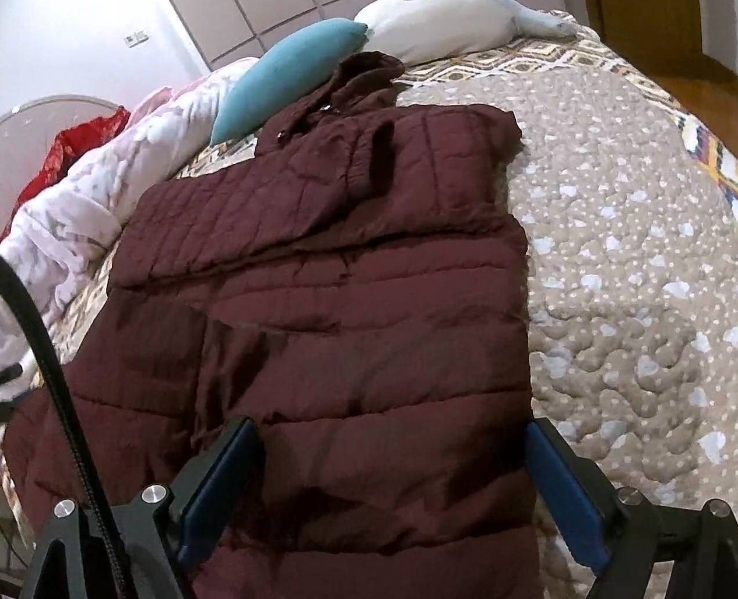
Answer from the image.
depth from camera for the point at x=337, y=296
23.3 centimetres.
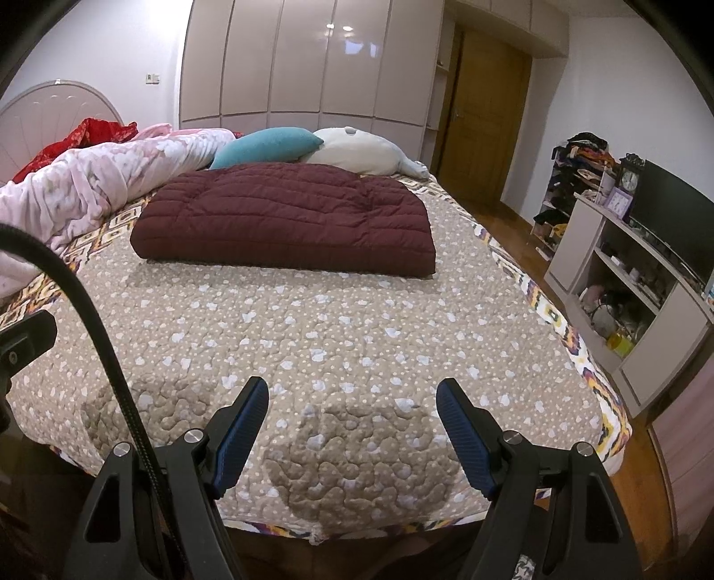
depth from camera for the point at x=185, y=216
36.0 centimetres.
